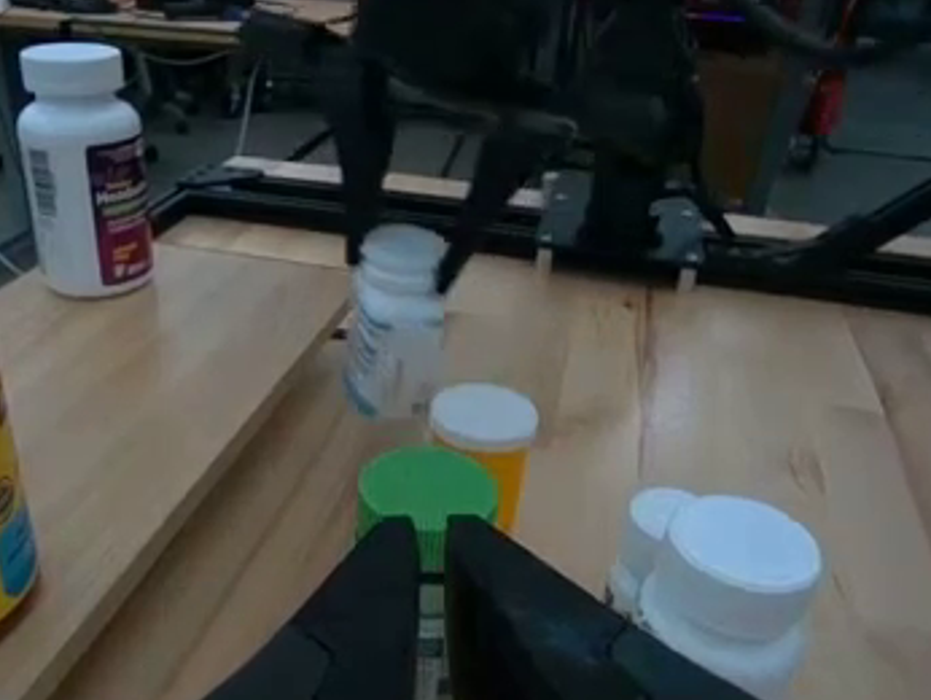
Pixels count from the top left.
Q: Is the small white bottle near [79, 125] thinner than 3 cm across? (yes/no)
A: no
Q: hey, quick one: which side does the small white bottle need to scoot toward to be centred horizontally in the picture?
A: right
